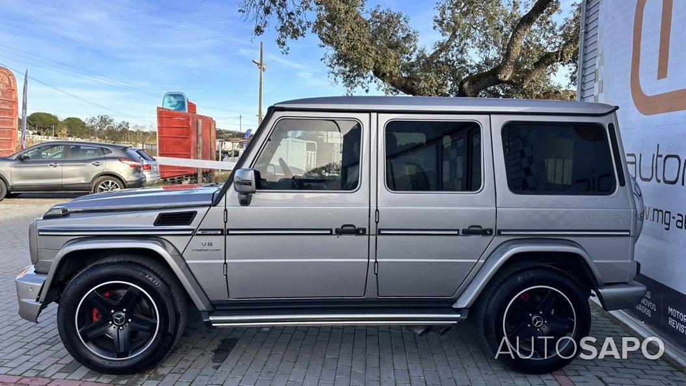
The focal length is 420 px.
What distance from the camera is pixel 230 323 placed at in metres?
3.14

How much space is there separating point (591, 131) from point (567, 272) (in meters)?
1.13

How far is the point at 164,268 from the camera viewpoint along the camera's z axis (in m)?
3.24

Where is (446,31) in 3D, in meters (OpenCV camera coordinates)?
(4.06, -6.31, 16.56)

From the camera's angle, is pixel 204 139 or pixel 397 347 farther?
pixel 204 139

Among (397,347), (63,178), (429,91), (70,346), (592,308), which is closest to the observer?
(70,346)

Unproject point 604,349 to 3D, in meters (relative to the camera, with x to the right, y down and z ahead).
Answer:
(2.39, 1.43, 3.87)

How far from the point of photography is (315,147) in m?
3.26

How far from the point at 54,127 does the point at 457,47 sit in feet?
174

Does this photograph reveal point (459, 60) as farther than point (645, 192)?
Yes

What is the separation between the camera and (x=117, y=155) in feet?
39.3

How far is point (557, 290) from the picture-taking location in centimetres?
329

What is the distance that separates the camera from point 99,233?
3164 mm

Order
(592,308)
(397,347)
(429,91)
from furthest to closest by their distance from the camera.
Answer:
(429,91) > (592,308) > (397,347)

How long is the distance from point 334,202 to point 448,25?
1505 centimetres

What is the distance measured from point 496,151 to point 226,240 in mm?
2180

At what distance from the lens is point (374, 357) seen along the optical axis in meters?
3.59

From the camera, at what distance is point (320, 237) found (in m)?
3.20

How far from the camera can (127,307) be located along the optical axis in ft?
10.5

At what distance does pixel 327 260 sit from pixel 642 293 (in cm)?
250

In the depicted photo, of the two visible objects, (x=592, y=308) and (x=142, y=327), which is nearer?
(x=142, y=327)

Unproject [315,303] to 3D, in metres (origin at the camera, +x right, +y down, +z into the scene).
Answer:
(-0.21, 0.87, 3.33)

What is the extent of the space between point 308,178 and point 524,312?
6.57ft
